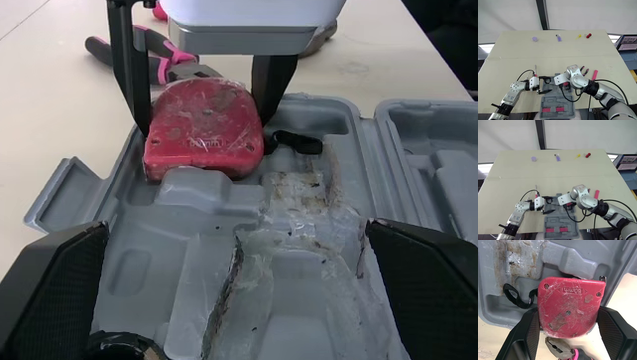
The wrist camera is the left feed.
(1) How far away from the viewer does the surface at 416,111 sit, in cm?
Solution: 21.4 cm
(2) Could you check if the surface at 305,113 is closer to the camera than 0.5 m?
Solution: Yes
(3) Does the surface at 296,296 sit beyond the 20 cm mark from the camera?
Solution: No
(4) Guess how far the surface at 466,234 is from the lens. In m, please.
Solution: 0.153 m
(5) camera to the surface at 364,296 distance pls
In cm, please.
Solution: 14.5 cm
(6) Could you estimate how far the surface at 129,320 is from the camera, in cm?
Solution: 14.0 cm
